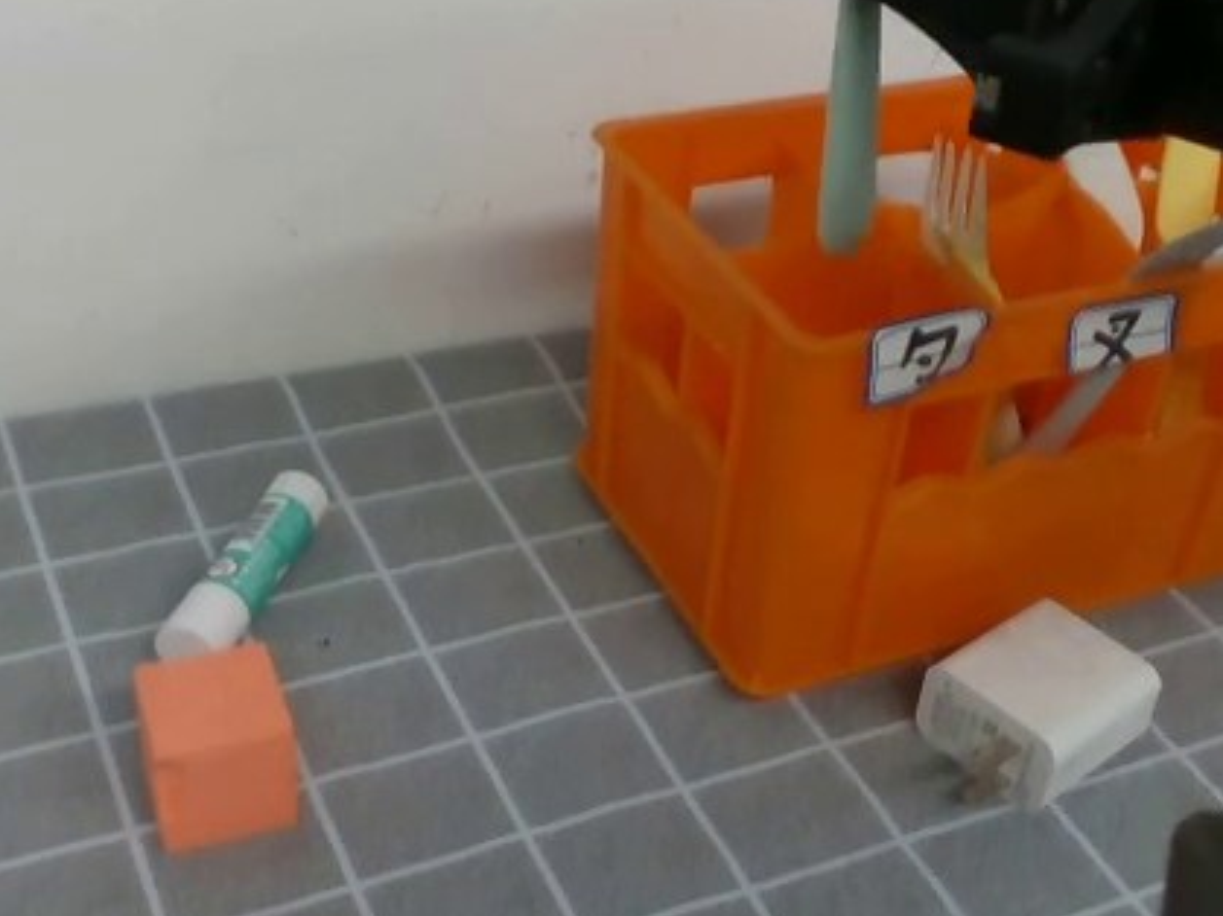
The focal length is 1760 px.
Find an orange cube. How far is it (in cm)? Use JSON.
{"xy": [211, 710], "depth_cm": 46.9}
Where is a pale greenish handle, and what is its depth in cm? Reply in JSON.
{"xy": [847, 103], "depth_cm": 44.4}
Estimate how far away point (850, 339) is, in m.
0.46
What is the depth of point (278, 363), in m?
0.67
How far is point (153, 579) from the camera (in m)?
0.56
